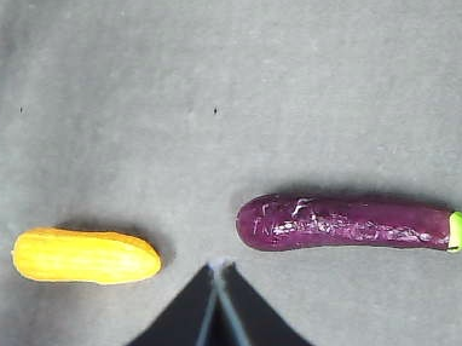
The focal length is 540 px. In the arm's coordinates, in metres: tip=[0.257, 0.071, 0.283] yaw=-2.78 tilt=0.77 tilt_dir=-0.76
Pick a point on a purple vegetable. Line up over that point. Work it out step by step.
Purple vegetable: pixel (273, 221)
Going straight down, the gripper lands at: (373, 324)
Offset right in the image ≈ -0.056 m
Offset up in the image ≈ 0.067 m
Image right, in the arm's axes = (cos(yaw), sin(yaw)) = (cos(-2.78), sin(-2.78)) = (-0.935, -0.354)
Image up, in the arm's axes = (-sin(yaw), cos(yaw)) = (0.354, -0.935)
Move = offset right × image right + offset up × image up = -0.056 × (-0.935, -0.354) + 0.067 × (0.354, -0.935) = (0.076, -0.043) m
Target = tip + move = (0.257, 0.071) + (0.076, -0.043) = (0.333, 0.028) m
Length of the move = √(0.076² + (-0.043)²) = 0.087 m
Lined up before the move (within 0.02 m)? 0.087 ≥ 0.02, so no
